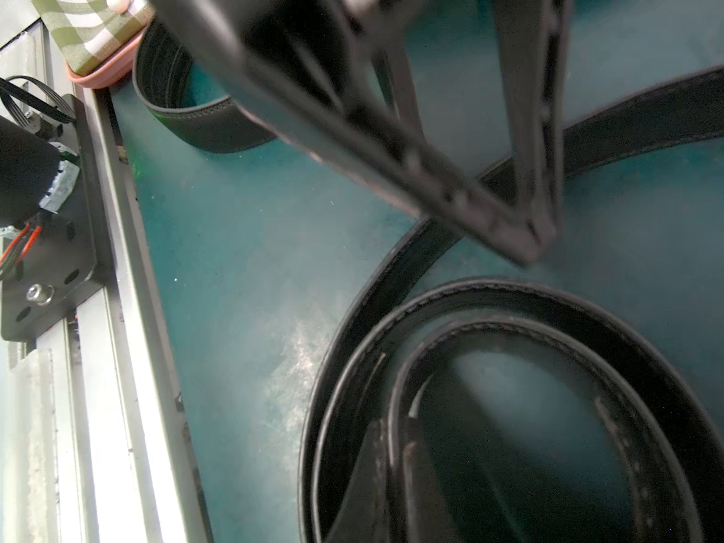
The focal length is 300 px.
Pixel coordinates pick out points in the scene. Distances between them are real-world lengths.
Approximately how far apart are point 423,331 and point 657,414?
0.08m

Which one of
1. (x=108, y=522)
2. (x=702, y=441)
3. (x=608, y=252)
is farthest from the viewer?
(x=108, y=522)

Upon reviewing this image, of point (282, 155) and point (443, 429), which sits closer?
point (443, 429)

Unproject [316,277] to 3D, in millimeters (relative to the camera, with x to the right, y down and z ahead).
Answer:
(-22, 3, 156)

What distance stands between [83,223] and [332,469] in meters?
0.21

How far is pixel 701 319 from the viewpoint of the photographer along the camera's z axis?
9.9cm

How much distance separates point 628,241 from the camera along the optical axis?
115 mm

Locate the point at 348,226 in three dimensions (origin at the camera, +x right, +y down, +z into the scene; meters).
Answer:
(-0.006, -0.022, 0.160)

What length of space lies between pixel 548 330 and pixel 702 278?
0.210 ft

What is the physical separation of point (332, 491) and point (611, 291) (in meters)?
0.13

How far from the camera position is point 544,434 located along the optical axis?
0.338 ft

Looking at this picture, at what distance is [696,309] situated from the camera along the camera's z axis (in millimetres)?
101

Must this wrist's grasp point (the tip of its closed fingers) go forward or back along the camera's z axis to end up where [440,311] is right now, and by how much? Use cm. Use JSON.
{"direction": "forward", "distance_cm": 2.3}

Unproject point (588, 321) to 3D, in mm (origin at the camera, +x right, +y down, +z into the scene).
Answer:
(76, 15, 96)

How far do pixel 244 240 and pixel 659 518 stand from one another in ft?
0.66

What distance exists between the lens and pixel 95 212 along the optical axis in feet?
0.70

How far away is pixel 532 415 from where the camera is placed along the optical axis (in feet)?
0.35

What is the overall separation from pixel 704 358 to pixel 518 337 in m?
0.06

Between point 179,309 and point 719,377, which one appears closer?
point 719,377

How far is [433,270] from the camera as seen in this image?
0.14 meters

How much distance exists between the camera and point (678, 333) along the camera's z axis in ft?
0.33

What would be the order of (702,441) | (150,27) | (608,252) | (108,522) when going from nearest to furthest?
1. (702,441)
2. (608,252)
3. (108,522)
4. (150,27)

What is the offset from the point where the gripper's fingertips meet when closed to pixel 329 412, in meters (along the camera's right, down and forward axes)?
(-0.019, -0.001, 0.017)

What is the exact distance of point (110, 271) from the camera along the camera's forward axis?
0.20 meters

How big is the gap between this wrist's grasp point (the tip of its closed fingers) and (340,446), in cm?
2.8

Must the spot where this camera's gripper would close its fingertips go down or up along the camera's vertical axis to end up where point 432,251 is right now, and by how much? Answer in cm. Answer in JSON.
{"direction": "up", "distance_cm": 5.7}

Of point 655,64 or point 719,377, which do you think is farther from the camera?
point 655,64
